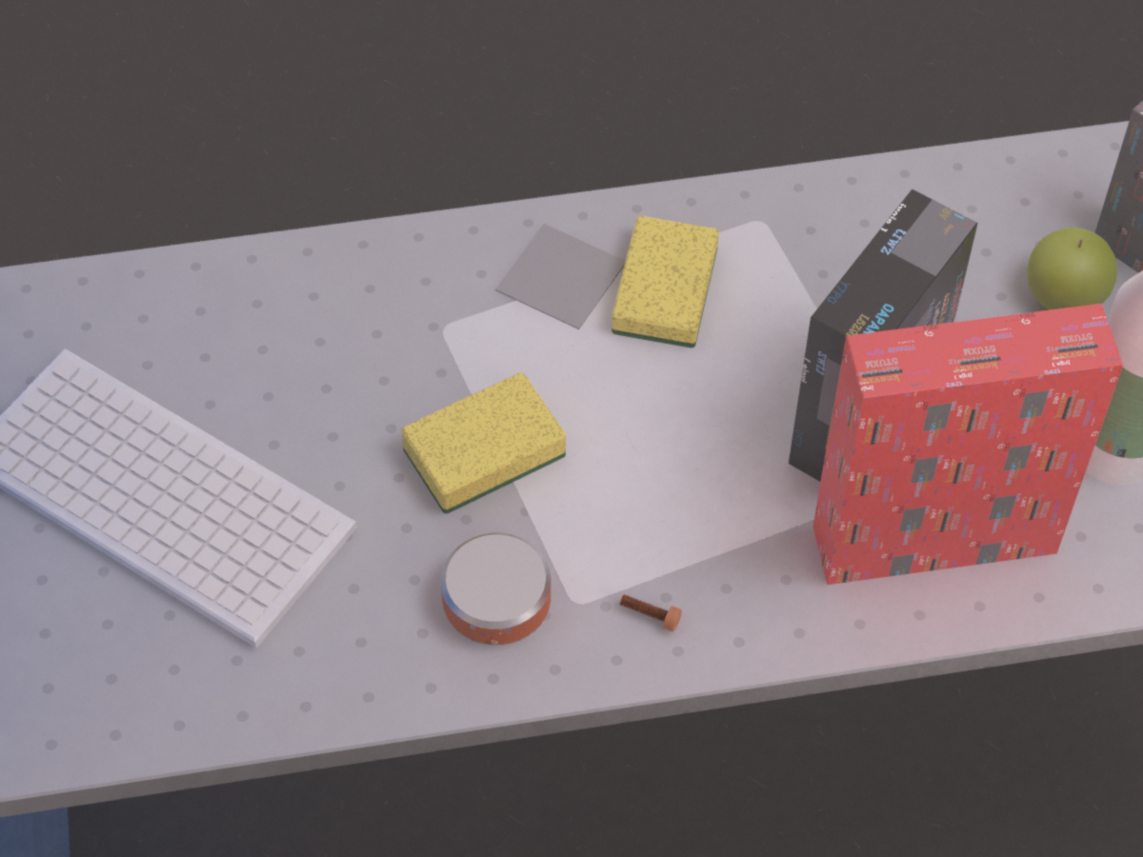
* **the box at (x=961, y=441) distance from viewpoint (m):** 1.72
* **camera-nearest of the surface at (x=547, y=228) and the surface at (x=521, y=58):** surface at (x=547, y=228)
* **the surface at (x=255, y=730) depth estimate (m):** 1.80
* **camera-to-tile at (x=561, y=276) distance (m):** 2.03
* **the can at (x=495, y=588) camera distance (m):** 1.83
* **the sponge at (x=484, y=442) depth (m):** 1.90
* **range to the surface at (x=826, y=512) (m):** 1.83
* **the surface at (x=104, y=390) depth from viewpoint (m):** 1.95
